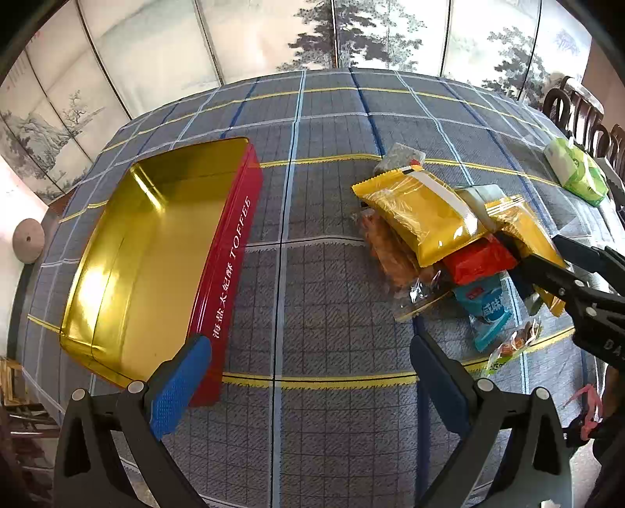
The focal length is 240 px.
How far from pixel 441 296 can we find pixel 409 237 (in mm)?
50

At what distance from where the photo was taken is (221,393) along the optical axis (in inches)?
5.89

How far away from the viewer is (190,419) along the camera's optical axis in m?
0.14

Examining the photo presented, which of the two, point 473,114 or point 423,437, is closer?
point 423,437

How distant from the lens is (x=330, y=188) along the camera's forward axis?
0.737ft

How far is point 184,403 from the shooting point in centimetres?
7.2

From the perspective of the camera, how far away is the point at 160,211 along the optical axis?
0.24 metres

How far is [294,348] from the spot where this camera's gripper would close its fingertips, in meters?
0.04

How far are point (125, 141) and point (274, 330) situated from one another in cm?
57.2

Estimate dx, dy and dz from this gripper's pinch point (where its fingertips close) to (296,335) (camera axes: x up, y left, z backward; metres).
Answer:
(-0.015, 0.010, -0.035)

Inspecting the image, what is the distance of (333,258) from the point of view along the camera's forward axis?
19.0cm

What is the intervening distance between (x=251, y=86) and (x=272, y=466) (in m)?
0.59

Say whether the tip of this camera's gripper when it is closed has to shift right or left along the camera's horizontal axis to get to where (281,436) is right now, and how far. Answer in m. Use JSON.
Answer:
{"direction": "left", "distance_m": 0.020}

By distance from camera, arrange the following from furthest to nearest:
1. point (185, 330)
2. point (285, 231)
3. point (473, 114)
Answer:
point (473, 114), point (285, 231), point (185, 330)

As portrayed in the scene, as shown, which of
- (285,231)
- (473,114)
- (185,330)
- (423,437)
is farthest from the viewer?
(473,114)

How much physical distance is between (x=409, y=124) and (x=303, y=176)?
0.18m

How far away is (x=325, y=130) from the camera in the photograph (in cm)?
27.6

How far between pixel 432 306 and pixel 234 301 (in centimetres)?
15.2

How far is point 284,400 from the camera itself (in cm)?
14.6

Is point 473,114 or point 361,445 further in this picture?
point 473,114

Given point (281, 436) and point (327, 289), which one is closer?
point (281, 436)

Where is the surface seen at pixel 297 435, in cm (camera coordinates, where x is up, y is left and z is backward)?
(-11.4, 1.0, -13.3)

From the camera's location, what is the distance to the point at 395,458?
0.378ft

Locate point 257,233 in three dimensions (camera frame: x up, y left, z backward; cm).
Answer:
(2.8, 4.8, -21.0)

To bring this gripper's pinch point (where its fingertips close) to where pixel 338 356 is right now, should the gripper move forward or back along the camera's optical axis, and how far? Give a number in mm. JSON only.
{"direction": "forward", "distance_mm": 25}

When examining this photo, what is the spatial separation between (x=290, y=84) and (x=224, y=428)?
20.75 inches

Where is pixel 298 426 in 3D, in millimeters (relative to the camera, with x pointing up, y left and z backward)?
(-108, 9, -136)
